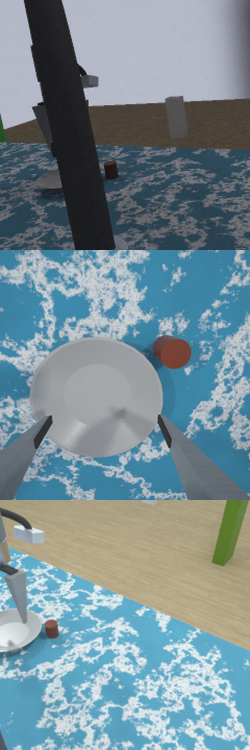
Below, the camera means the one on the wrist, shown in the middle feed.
does the gripper need to shift right to line up with the plate
Yes or no?
no

does the gripper need to shift right to line up with the cylinder
Yes or no?
yes

According to the camera on the gripper, do we move up or down to point at the cylinder?
Shift up.

From the fingertips, how far forward (along the gripper axis) is the plate? No need to be exact.
It's 6 centimetres.

